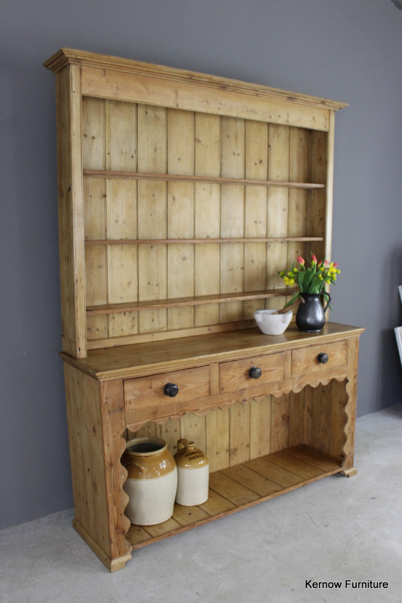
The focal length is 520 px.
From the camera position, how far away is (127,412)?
234 centimetres

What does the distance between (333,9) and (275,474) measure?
3.13 meters

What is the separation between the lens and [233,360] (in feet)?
8.72

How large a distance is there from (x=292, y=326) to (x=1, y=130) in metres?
1.97

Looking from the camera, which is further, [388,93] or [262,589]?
[388,93]

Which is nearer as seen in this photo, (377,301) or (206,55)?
(206,55)

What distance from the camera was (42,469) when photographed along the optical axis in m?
2.71

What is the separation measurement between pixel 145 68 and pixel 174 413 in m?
1.64

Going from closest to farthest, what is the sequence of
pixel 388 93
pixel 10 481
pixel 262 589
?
pixel 262 589 < pixel 10 481 < pixel 388 93

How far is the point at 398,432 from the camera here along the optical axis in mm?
3877

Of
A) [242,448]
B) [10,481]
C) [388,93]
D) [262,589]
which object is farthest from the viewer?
[388,93]

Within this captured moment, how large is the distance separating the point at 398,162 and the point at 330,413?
2159 mm

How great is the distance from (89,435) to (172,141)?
63.1 inches

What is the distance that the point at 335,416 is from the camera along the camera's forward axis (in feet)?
10.9

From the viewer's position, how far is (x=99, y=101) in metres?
2.61

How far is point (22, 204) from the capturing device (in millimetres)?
2539

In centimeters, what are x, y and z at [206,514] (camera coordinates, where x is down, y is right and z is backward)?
(109, 3, -268)

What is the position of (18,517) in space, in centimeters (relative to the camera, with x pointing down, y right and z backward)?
(110, -93, -267)

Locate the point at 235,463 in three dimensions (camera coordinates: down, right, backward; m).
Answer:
(1.01, 0.21, -3.28)

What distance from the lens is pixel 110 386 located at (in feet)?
7.42

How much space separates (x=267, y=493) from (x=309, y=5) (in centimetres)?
311

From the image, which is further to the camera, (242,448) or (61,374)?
(242,448)

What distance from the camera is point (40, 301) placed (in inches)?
103
